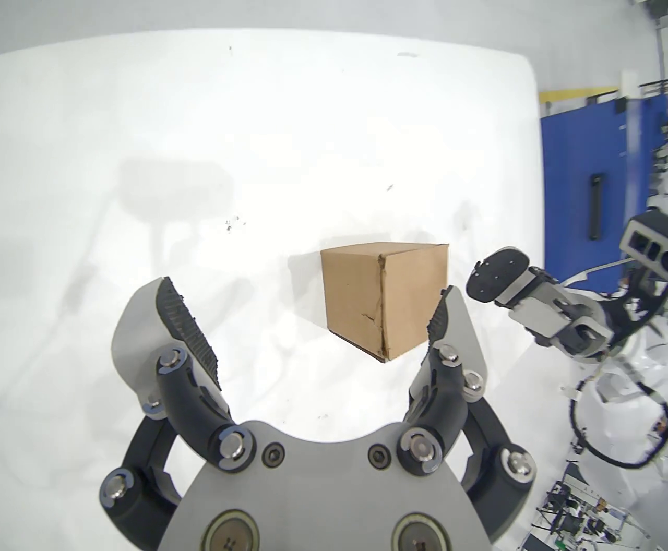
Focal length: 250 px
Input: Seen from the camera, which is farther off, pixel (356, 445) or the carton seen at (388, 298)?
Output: The carton seen at (388, 298), I'd say.
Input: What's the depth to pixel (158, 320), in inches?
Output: I'd estimate 3.1 in.
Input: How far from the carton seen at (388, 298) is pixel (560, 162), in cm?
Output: 62.7 cm or so.
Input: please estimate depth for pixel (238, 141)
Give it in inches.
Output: Close to 7.3 in.
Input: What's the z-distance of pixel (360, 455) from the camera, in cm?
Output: That's 5.7 cm.
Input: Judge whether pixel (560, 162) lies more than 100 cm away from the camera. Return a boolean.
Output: false
